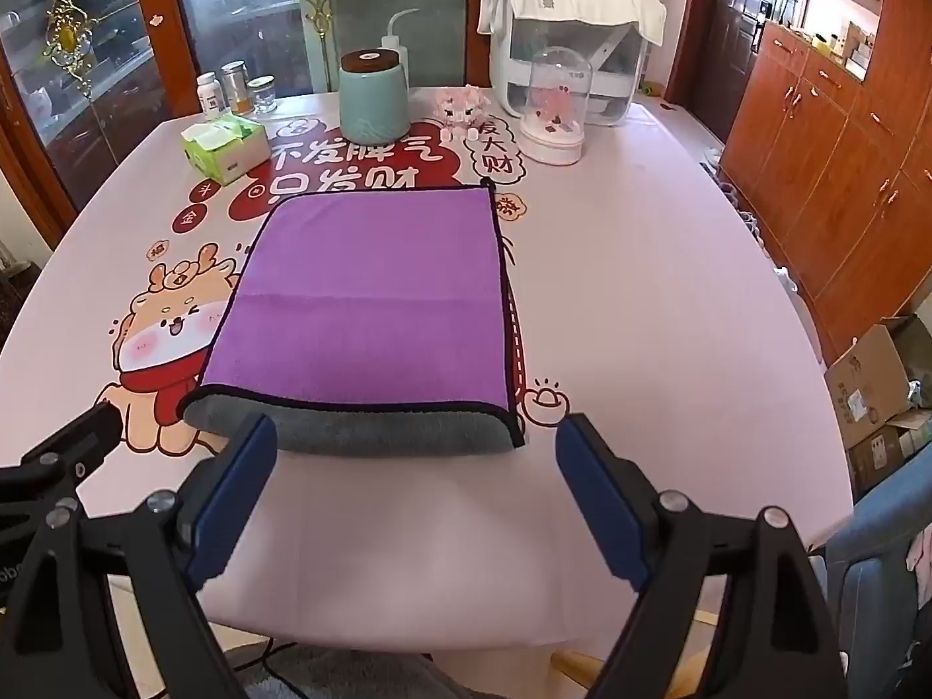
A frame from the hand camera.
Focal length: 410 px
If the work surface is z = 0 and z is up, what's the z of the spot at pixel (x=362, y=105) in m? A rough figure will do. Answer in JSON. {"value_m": 0.07}
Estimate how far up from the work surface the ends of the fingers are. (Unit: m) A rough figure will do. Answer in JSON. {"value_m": 0.19}
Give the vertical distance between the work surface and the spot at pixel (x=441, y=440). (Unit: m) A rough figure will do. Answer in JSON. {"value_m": 0.02}
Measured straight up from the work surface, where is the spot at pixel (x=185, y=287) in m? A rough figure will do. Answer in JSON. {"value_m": 0.00}
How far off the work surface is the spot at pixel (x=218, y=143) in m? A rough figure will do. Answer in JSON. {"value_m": 0.06}
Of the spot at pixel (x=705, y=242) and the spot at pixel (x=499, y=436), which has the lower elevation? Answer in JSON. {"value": "spot at pixel (x=705, y=242)"}
